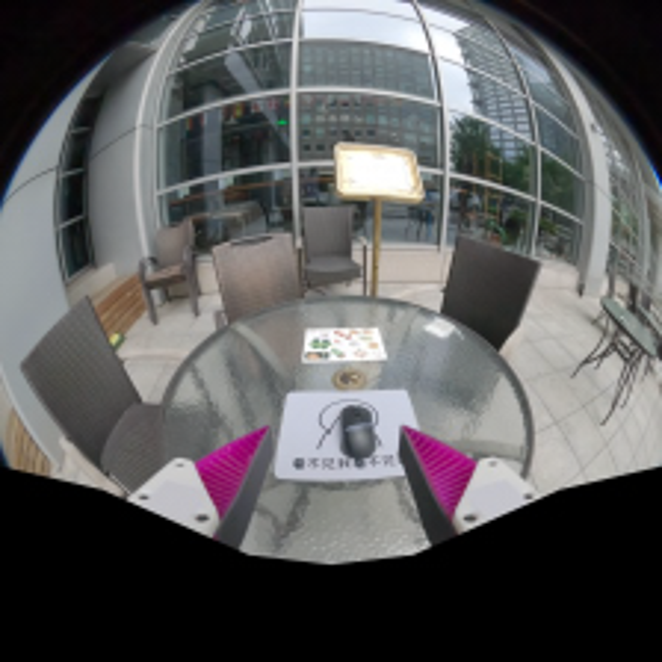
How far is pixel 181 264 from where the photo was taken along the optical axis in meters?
2.577

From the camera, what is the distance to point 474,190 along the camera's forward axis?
2.819 m

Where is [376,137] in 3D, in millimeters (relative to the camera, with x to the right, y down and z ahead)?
(543, -2316, 2430)

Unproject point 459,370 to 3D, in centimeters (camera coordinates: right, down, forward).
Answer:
(33.1, 10.5, 60.6)

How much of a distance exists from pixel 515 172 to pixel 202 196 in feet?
15.161

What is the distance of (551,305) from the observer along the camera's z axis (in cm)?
269.1

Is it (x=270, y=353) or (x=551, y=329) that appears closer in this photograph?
(x=270, y=353)

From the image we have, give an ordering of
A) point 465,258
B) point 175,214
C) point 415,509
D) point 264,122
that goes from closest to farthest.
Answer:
point 415,509
point 465,258
point 264,122
point 175,214

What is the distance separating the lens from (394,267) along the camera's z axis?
327.1 cm

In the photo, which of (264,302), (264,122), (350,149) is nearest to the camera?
(350,149)

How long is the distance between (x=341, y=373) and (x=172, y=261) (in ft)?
9.580

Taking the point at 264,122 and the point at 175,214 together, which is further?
the point at 175,214

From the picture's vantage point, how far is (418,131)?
2.369m

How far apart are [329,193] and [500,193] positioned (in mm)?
2586

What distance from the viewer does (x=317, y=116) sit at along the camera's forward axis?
2.249 metres

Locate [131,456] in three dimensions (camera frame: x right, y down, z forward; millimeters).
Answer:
(-794, 502, 682)

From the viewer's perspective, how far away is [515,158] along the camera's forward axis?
97.53 inches

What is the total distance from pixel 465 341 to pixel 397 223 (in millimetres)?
3072

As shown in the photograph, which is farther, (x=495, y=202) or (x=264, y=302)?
(x=495, y=202)

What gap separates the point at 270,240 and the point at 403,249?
7.240 ft

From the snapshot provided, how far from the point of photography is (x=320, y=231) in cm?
261.1

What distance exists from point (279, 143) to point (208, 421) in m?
3.289

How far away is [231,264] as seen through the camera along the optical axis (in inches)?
54.16
